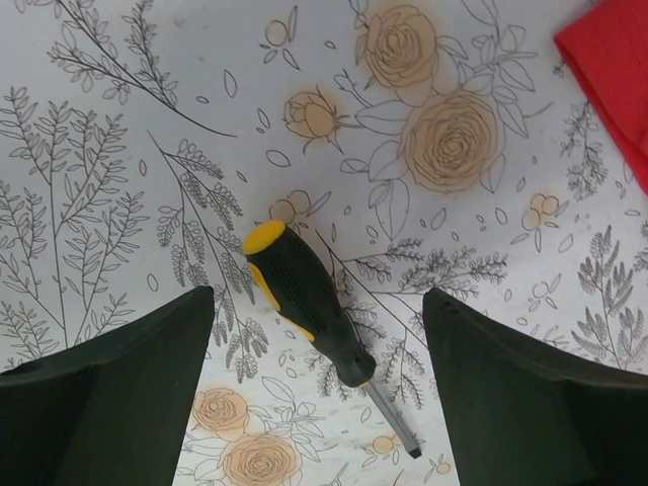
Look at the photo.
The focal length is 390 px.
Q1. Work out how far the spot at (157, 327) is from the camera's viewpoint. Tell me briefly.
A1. The distance between the lens and the spot at (157, 327) is 10.3 centimetres.

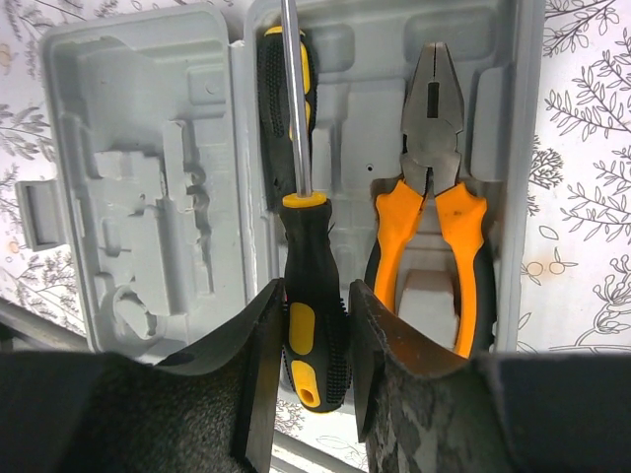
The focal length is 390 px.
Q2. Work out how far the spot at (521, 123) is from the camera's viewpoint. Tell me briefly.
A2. The distance between the lens and the spot at (521, 123) is 14.3 centimetres.

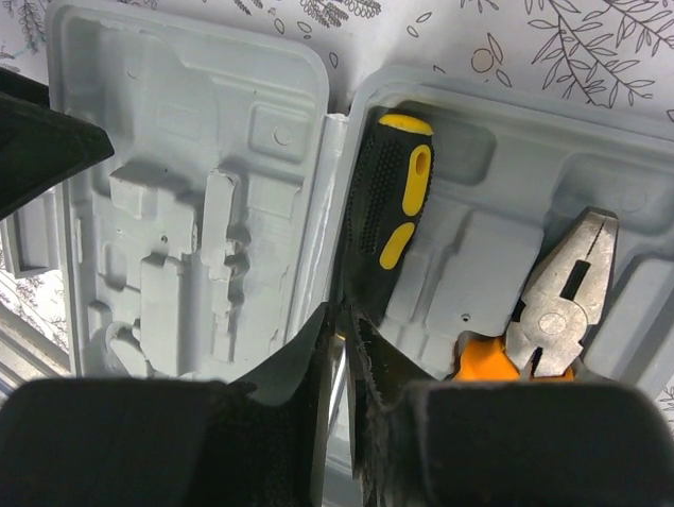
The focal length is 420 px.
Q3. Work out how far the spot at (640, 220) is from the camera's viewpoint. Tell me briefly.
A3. The distance between the lens and the spot at (640, 220) is 13.7 centimetres.

